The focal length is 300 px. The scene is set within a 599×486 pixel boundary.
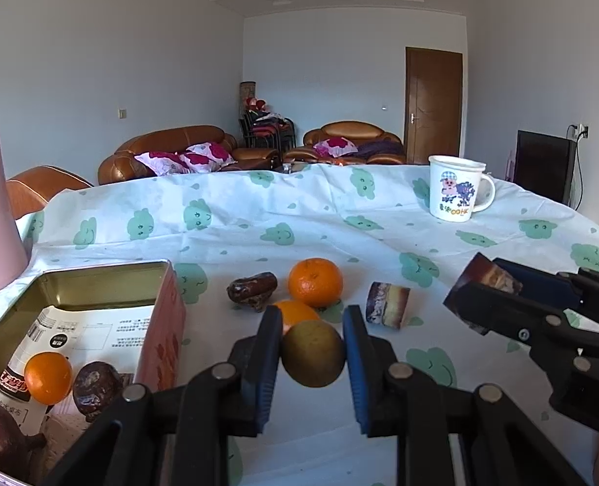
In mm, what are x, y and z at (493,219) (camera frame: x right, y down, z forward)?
(324, -40, 424)

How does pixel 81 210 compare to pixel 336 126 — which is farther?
pixel 336 126

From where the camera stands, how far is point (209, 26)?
325.7cm

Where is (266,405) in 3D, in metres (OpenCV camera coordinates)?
(-0.010, 0.047, 0.076)

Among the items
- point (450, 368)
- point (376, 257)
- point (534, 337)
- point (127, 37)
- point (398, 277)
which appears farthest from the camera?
point (127, 37)

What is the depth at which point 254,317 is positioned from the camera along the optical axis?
237 millimetres

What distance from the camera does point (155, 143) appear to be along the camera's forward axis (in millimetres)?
2631

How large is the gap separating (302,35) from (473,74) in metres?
2.653

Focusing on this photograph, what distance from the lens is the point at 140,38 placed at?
7.479ft

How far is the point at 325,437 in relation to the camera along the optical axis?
136mm

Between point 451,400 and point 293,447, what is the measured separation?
10.1cm

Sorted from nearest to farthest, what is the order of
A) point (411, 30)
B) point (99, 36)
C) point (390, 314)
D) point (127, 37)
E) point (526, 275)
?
point (526, 275) < point (390, 314) < point (99, 36) < point (127, 37) < point (411, 30)

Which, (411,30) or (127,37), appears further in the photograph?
(411,30)

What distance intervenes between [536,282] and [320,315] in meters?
0.165

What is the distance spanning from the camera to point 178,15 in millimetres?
2662

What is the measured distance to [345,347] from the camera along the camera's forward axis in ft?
0.345

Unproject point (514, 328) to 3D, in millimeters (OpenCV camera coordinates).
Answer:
(86, 35, 94)

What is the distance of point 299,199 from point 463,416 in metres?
0.431

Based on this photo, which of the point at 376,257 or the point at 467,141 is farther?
the point at 467,141

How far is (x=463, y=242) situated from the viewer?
0.365m

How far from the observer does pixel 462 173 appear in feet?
1.321

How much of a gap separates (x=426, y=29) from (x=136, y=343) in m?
4.961

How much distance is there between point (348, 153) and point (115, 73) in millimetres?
2811
